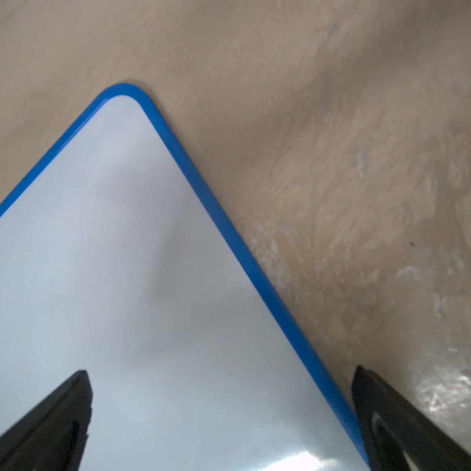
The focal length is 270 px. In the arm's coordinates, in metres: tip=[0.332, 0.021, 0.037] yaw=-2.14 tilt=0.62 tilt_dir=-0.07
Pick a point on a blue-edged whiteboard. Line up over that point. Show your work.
Blue-edged whiteboard: at (107, 276)
Spot straight below the gripper: (244, 364)
Gap right in the picture ≈ -0.074 m
Gap up in the picture ≈ 0.034 m
Picture right, in the arm's axes = (cos(yaw), sin(yaw)) = (cos(-2.14), sin(-2.14)) = (-0.539, -0.842)
Picture up, in the arm's axes = (-sin(yaw), cos(yaw)) = (0.842, -0.539)
Move = gap right × picture right + gap up × picture up = -0.074 × (-0.539, -0.842) + 0.034 × (0.842, -0.539) = (0.069, 0.044) m
Target = tip + move = (0.332, 0.021) + (0.069, 0.044) = (0.401, 0.065) m
Length of the move = √(0.069² + 0.044²) = 0.082 m
Lined up already (within 0.02 m)? 0.082 ≥ 0.02, so no
